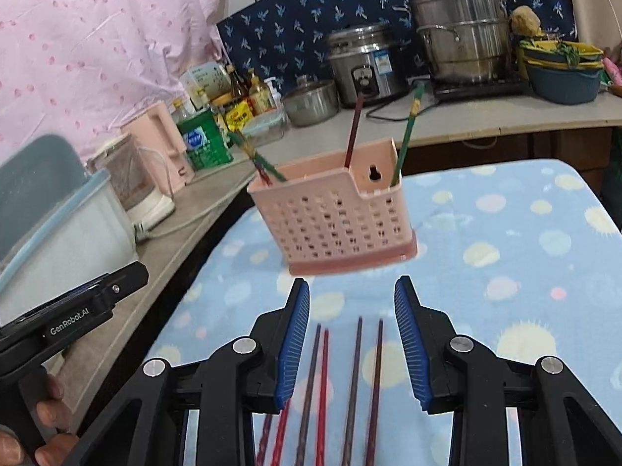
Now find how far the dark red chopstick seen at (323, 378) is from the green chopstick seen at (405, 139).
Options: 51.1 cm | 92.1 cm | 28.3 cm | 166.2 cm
28.3 cm
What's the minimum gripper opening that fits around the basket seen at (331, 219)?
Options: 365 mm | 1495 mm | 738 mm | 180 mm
180 mm
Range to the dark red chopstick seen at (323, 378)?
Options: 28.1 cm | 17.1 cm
28.1 cm
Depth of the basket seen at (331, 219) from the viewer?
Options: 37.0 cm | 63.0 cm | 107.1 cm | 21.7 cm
37.0 cm
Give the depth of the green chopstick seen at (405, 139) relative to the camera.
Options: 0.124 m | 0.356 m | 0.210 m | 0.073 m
0.356 m
